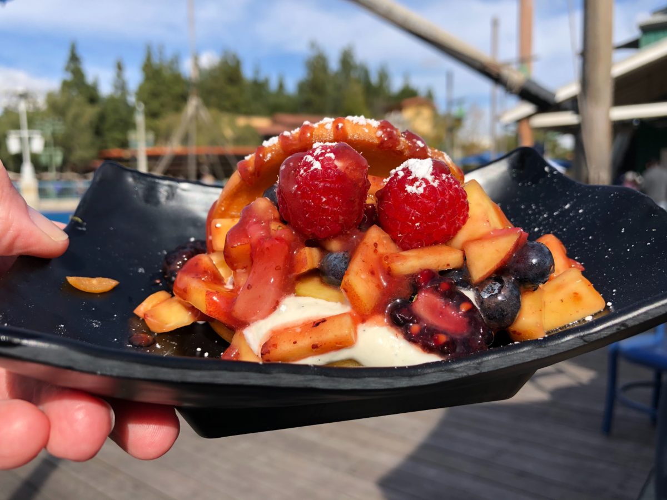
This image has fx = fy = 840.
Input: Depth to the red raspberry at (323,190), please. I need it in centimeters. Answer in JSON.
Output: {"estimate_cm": 22}
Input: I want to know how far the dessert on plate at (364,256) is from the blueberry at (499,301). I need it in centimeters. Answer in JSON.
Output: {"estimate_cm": 4}
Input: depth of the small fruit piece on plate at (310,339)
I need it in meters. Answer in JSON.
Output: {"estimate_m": 0.21}
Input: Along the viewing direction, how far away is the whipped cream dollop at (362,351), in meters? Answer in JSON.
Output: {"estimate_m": 0.21}
